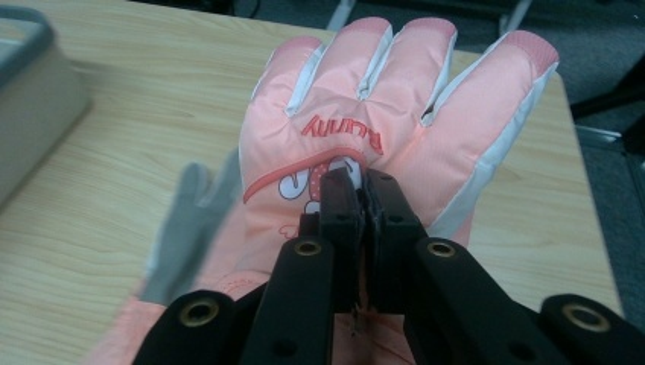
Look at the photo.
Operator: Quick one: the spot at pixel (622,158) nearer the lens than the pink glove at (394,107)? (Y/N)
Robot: N
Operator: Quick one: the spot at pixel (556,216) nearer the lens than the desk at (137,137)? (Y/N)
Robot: Y
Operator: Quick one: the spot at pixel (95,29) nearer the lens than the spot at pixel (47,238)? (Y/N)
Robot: N
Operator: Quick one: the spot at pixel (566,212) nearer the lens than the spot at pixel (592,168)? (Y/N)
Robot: Y
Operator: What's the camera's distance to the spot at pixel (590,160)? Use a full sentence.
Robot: The camera sees the spot at pixel (590,160) at a depth of 1.092 m.
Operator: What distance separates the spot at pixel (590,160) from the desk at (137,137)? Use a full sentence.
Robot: The vector from the spot at pixel (590,160) to the desk at (137,137) has a length of 1.322 m.
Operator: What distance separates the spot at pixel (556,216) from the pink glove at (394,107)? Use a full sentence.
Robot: The vector from the spot at pixel (556,216) to the pink glove at (394,107) has a length of 0.242 m.
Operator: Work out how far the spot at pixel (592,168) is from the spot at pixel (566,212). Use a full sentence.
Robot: The actual distance between the spot at pixel (592,168) and the spot at pixel (566,212) is close to 1.041 m.
